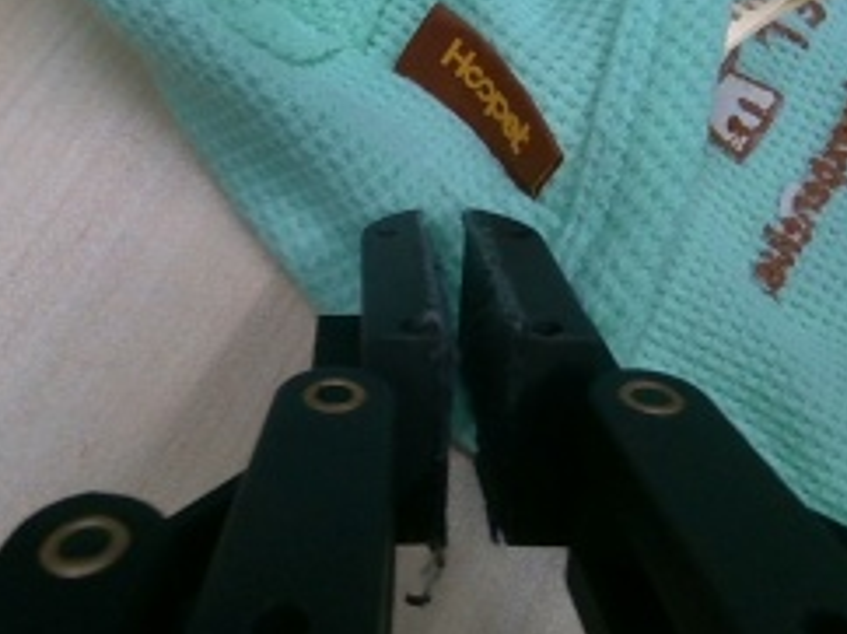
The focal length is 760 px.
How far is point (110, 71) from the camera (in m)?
0.12
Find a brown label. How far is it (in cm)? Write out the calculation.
Position in the image: (481, 120)
Edges: (415, 31), (558, 166)
Span in pixels = sqrt((558 - 415)^2 + (166 - 31)^2) = 197 px
Actual span ≈ 2.7 cm
Depth = focal length * actual span / span in pixels = 760 * 2.7 / 197 = 10.4 cm
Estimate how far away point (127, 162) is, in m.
0.12
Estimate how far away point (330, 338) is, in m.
0.09
